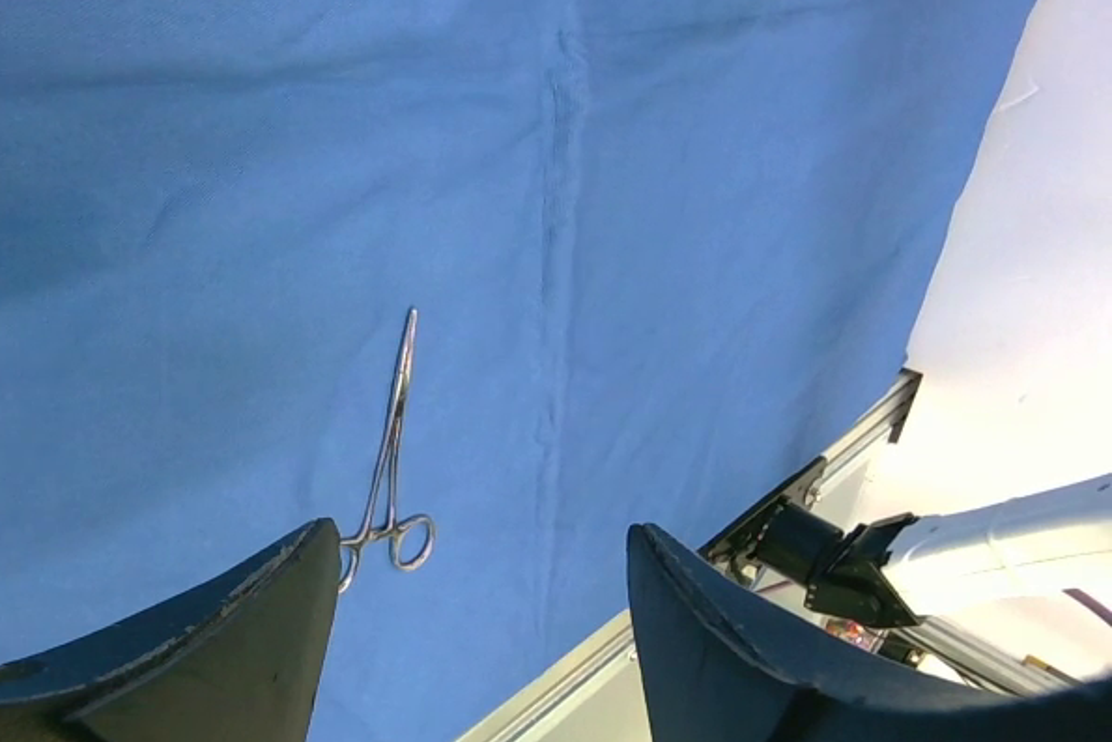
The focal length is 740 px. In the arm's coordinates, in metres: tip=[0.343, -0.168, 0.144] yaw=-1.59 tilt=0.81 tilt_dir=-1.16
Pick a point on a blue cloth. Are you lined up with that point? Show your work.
Blue cloth: pixel (656, 217)
Where the gripper would land if lowered vertically: (217, 344)
Gap right in the picture ≈ 0.219 m
Gap up in the picture ≈ -0.004 m
Picture right, in the arm's axes = (cos(yaw), sin(yaw)) = (cos(-1.59), sin(-1.59)) = (-0.019, -1.000)
Picture up, in the arm's axes = (-sin(yaw), cos(yaw)) = (1.000, -0.019)
Move = gap right × picture right + gap up × picture up = 0.219 × (-0.019, -1.000) + (-0.004) × (1.000, -0.019) = (-0.008, -0.219) m
New position = tip + move = (0.343, -0.168) + (-0.008, -0.219) = (0.335, -0.387) m
Length of the move = √((-0.008)² + (-0.219)²) = 0.219 m
Lined up (within 0.02 m)? 0.219 ≥ 0.02, so no
